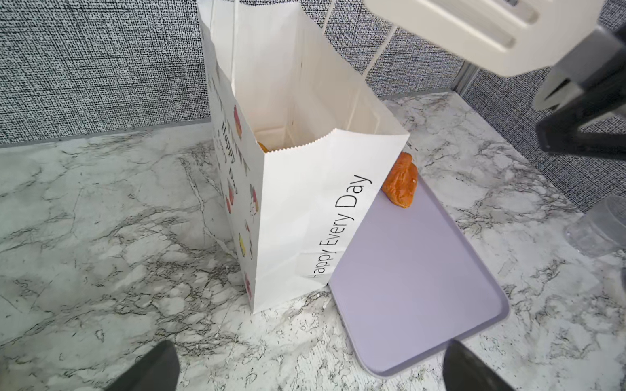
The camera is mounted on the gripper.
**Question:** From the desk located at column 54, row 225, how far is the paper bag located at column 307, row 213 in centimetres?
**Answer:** About 39.8 cm

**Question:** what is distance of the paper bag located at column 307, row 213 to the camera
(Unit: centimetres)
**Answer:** About 23.3 cm

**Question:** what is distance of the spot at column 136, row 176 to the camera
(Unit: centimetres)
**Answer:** About 45.5 cm

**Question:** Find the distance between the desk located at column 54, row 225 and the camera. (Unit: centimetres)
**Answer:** About 38.2 cm

